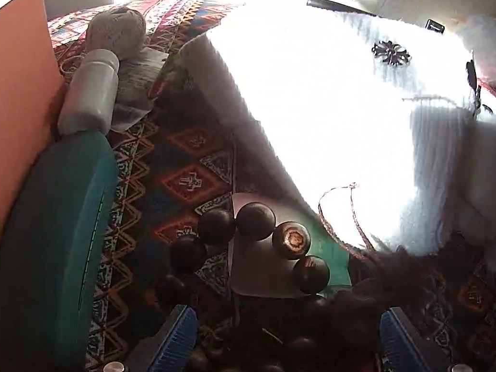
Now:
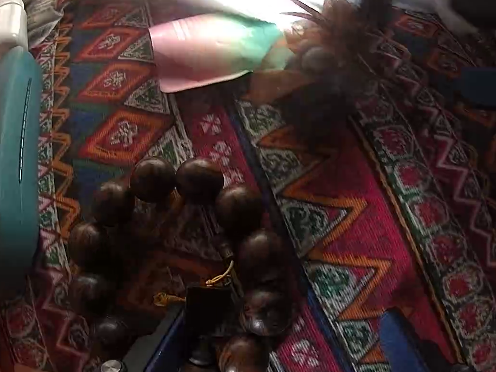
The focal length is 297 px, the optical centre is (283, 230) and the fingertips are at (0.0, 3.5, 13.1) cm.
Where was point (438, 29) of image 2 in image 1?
[478, 259]
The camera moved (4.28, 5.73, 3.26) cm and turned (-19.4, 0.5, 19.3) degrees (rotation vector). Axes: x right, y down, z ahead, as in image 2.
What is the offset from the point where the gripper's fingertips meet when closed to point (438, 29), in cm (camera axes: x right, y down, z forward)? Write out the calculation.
In image 1: (478, 259)
Lens distortion: too large to triangulate
Depth ≈ 16.4 cm
Right of the camera ≈ 11.8 cm
Down from the camera ≈ -15.4 cm
From the fingertips = (right, down, depth) - fingertips = (11.8, -15.4, 16.4) - (0.0, 3.5, 13.1) = (11.8, -18.9, 3.3) cm
If I closed now, would that point be between the fingertips? no
